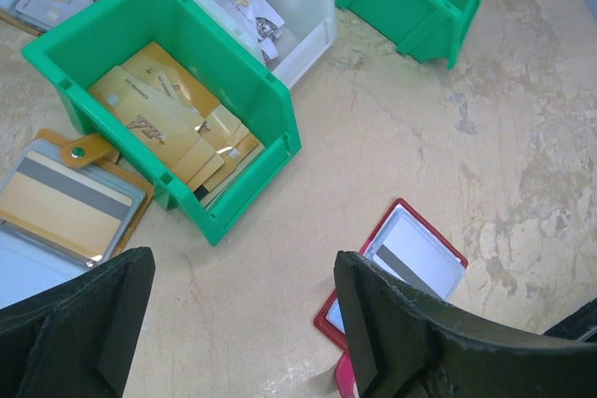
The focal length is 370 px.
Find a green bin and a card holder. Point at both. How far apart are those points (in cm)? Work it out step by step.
Green bin: at (133, 18), depth ≈ 28.5 cm
Card holder: at (10, 258), depth ≈ 26.1 cm
Difference across the image ≈ 20.2 cm
Depth difference = 28.5 − 26.1 = 2.4 cm
Distance = √(difference across the image² + depth difference²) = √(20.2² + 2.4²) = 20.3 cm
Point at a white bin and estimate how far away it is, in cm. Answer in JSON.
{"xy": [303, 50], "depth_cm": 33.7}
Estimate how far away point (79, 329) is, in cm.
8.8
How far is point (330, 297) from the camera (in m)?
0.334
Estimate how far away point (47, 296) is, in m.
0.092
